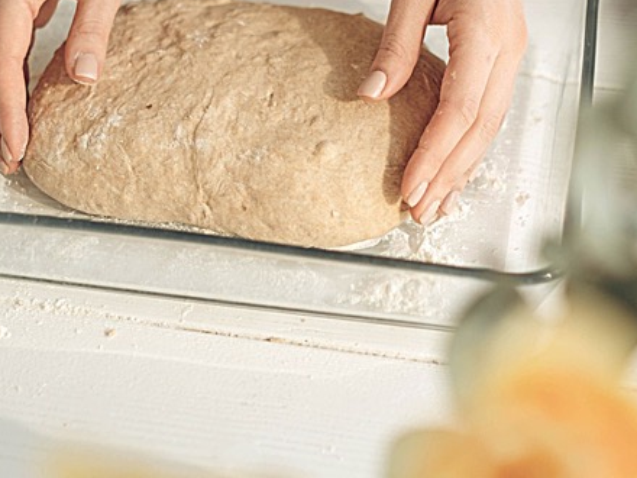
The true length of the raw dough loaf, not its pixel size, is 23.2 cm.
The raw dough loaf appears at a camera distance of 94.1 cm.
